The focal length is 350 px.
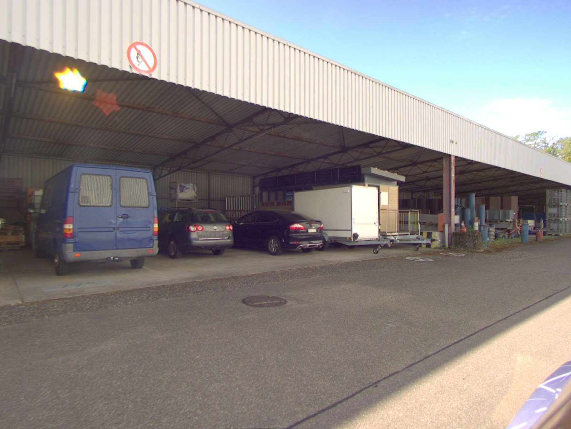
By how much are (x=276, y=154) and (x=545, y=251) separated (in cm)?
1337

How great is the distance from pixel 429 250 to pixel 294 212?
5.44 m

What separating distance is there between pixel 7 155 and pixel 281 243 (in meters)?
14.5

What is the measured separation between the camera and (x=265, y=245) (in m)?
12.1

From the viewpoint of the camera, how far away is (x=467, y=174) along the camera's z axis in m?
29.7

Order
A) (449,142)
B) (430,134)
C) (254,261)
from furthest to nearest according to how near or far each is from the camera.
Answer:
(449,142) → (430,134) → (254,261)

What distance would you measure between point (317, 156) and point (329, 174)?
5.43 meters

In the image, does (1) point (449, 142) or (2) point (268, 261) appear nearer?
(2) point (268, 261)

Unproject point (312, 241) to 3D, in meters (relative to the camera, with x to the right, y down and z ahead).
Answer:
(0.87, 0.83, 11.58)

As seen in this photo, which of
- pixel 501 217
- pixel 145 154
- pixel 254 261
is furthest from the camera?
pixel 501 217

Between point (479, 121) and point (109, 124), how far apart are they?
54.7ft

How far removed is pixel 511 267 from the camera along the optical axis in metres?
10.2

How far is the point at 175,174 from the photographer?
22026 mm

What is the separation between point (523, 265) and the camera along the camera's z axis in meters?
10.6

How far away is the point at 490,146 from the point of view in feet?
58.8

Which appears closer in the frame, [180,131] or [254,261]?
[254,261]

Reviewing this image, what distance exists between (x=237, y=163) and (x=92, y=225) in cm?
1602

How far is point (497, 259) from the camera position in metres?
12.0

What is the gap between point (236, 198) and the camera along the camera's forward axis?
22820mm

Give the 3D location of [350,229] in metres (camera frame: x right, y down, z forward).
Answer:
(2.30, 0.52, 12.73)

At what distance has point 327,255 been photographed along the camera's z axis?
11.7 m

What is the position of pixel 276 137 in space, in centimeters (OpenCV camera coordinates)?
(-49, -363, 1738)

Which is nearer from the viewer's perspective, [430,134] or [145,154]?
[430,134]
